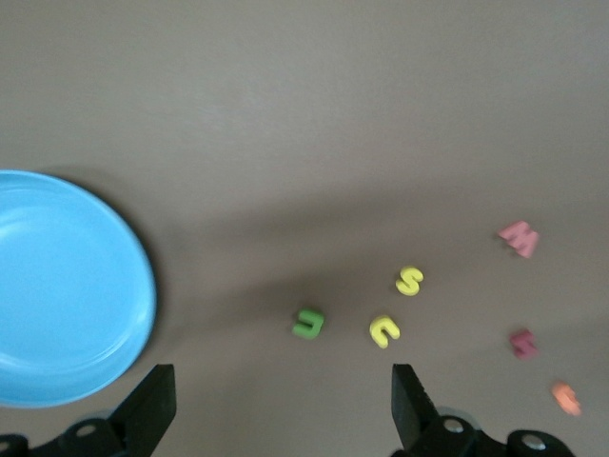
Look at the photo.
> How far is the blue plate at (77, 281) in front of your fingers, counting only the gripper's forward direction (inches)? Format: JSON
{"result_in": 6}
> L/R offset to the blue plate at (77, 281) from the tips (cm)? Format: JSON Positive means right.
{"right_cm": -19}
